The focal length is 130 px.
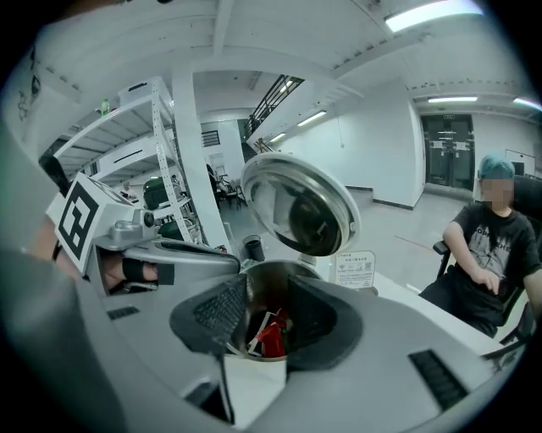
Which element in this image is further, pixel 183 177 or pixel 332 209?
pixel 183 177

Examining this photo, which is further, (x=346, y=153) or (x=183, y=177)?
(x=346, y=153)

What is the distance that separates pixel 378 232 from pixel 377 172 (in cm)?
183.6

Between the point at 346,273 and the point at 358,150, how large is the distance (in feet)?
12.35

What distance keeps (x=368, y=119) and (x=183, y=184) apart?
157.40 inches

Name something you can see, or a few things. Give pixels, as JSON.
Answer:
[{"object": "kettle", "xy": [277, 267]}, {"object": "red tea bag", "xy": [273, 338]}]

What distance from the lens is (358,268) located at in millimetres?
297

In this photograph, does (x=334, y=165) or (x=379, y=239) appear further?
(x=334, y=165)

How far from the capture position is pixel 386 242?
1434 mm

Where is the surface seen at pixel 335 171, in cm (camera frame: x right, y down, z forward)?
(213.3, -138.5, 369.0)

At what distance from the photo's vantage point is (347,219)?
0.08 meters

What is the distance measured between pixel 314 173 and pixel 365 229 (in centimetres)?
242.1

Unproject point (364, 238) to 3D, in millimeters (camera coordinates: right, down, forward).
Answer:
(1466, 362, 1674)

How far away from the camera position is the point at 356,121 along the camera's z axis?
248.3cm

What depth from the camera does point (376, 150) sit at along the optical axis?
234.6cm

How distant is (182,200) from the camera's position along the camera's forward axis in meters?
1.07

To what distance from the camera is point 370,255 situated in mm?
287

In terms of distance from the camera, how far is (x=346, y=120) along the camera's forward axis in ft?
8.84
